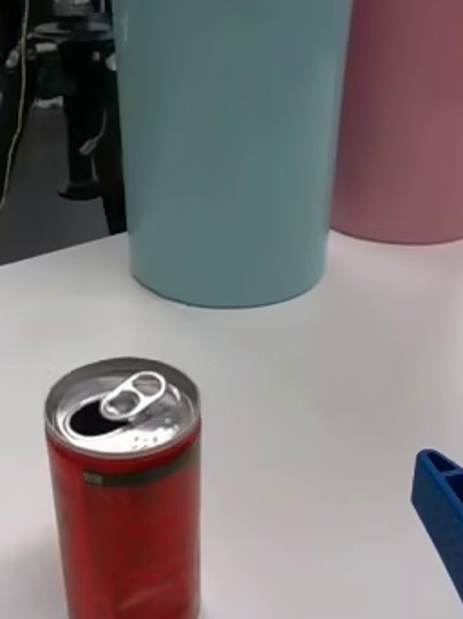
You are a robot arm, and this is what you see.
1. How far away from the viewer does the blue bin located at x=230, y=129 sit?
Approx. 43.2 cm
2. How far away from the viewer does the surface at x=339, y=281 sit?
Approx. 53.9 cm
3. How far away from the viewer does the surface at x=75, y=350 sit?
Approx. 45.0 cm
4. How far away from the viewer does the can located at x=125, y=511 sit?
Approx. 22.5 cm
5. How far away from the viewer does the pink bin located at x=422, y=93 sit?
Approx. 53.3 cm
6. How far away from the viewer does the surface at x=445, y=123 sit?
Approx. 54.5 cm
